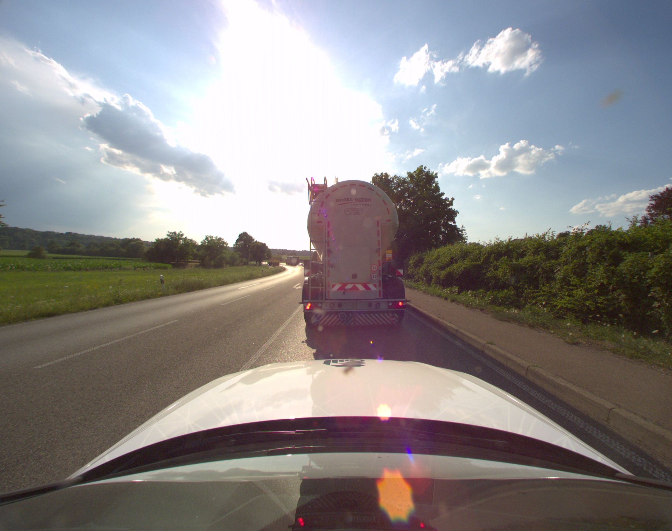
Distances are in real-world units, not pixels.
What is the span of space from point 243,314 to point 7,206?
3672 centimetres

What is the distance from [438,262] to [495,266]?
4.48 meters

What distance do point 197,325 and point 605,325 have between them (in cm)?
859

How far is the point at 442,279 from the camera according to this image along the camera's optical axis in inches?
480

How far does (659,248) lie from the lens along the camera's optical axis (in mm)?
4957

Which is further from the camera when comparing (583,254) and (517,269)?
(517,269)

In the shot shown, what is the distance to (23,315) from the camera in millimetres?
7206

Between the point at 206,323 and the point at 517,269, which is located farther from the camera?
the point at 517,269

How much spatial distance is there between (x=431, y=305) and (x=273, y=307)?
561 cm

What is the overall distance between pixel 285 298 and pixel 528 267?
9445mm

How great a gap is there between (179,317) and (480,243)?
12.6 m

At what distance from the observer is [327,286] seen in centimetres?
608

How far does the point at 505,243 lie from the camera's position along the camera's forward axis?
933 centimetres

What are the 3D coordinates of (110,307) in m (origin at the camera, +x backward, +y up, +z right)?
(-9.20, -1.59, -8.43)

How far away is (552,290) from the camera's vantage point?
20.7 ft

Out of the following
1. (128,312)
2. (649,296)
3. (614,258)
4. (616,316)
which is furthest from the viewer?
(128,312)

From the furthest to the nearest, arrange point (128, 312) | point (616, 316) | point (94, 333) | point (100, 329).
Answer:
1. point (128, 312)
2. point (100, 329)
3. point (94, 333)
4. point (616, 316)

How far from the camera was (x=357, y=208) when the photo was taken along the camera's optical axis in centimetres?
628

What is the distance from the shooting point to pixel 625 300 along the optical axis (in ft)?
15.6

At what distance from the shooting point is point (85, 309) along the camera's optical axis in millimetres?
8671

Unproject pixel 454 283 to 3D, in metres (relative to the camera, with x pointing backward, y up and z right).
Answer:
(-11.22, -0.84, 5.10)

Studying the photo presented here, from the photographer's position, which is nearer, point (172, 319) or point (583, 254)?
point (583, 254)

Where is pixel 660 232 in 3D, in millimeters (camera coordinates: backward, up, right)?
(-5386, 667, 6851)
